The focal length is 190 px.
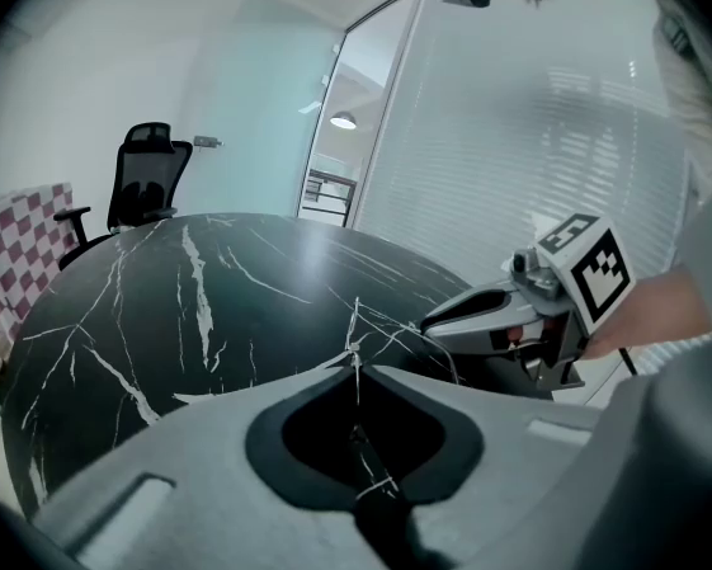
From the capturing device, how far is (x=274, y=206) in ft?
4.968

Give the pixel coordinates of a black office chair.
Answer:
[146, 177]

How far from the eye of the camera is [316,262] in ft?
1.125

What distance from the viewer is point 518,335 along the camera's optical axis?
0.415 ft

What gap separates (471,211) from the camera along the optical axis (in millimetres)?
515

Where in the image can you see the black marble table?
(144,311)

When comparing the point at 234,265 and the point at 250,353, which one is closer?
the point at 250,353

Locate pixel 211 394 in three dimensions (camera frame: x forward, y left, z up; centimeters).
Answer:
(10.5, 9.9, -7.6)

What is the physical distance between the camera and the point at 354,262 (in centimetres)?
39.4

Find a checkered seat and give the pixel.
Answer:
(9,240)

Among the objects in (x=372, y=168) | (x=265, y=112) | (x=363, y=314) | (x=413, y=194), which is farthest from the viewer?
(x=265, y=112)

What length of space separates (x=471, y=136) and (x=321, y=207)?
189.3 cm

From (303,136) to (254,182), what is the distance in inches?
22.39

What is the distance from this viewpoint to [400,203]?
0.725 m

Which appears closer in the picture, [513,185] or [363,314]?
[363,314]

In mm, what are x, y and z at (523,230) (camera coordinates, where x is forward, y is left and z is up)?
(409, -456, 145)

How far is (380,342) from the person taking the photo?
20.1 cm

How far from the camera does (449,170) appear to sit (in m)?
0.547

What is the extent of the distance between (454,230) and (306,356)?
597 mm

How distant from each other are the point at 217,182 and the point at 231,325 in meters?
1.577
